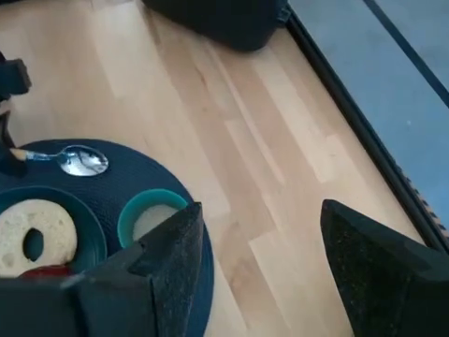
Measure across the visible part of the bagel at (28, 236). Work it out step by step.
Real size ~ 8.4 cm
Edges: (20, 202), (37, 267)
Apparent size = sqrt((37 - 20)**2 + (267 - 202)**2) = 67 px
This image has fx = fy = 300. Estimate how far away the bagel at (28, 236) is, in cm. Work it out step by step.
Depth = focal length * real size / apparent size = 300 * 8.4 / 67 = 37.6 cm
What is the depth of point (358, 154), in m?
0.49
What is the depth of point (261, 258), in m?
0.42
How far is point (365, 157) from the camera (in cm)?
49.0
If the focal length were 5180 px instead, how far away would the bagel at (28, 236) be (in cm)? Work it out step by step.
Depth = focal length * real size / apparent size = 5180 * 8.4 / 67 = 649.4 cm
